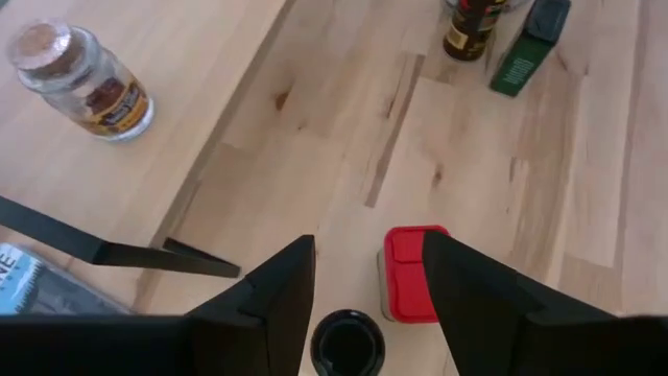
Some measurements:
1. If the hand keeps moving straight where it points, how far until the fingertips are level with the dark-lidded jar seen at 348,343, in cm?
5.7 cm
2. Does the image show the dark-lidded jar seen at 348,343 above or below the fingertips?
Below
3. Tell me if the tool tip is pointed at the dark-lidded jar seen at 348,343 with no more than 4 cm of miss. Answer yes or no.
No
